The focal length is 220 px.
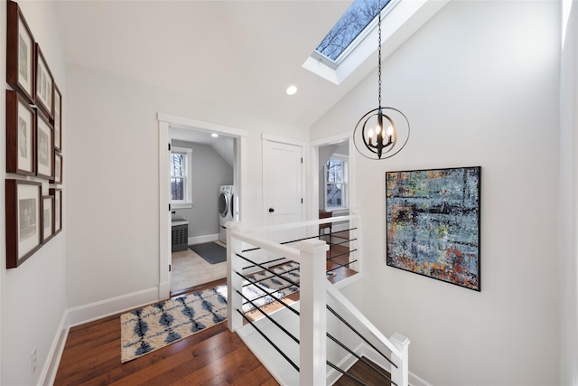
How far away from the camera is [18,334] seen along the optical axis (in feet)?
3.33

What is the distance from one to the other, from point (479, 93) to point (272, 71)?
2.26 m

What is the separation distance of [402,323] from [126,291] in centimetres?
321

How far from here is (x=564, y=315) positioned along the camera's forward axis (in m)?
1.69

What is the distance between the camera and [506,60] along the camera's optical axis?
211 centimetres

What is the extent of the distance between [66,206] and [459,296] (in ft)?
13.1

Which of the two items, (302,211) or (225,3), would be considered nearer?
(225,3)

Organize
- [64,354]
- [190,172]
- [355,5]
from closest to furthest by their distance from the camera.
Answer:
1. [64,354]
2. [355,5]
3. [190,172]

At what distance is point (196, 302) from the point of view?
238cm

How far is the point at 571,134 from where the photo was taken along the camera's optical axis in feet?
4.53

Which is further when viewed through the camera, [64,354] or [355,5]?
[355,5]

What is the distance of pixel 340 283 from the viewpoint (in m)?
2.85

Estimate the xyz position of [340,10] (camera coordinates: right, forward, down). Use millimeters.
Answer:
(507, 2188, -1813)

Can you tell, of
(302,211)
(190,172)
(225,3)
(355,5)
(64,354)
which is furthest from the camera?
(190,172)

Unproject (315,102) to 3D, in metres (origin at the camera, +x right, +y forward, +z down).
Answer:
(0.41, 3.42, -1.40)

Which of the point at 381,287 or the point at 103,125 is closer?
the point at 103,125

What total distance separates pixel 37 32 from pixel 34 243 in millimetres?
1204

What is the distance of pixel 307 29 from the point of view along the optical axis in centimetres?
233

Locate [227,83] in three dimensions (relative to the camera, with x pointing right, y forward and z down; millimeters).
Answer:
(-757, 2693, -1337)

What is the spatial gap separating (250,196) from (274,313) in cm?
164

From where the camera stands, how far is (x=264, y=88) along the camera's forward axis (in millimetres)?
2914

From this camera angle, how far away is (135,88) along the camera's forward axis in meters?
2.32

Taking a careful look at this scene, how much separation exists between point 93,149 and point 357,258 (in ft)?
11.0
